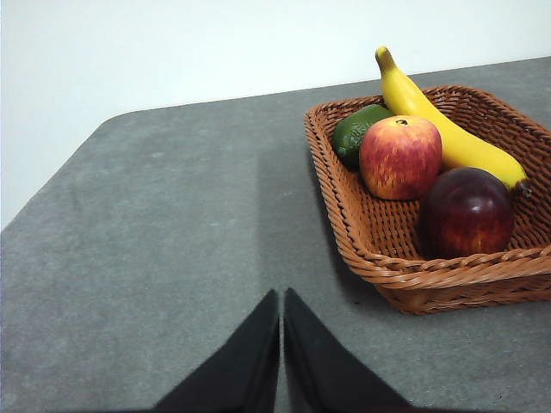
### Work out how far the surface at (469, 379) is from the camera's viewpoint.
217 mm.

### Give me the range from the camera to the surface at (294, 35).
651 mm.

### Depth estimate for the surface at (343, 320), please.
260 mm.

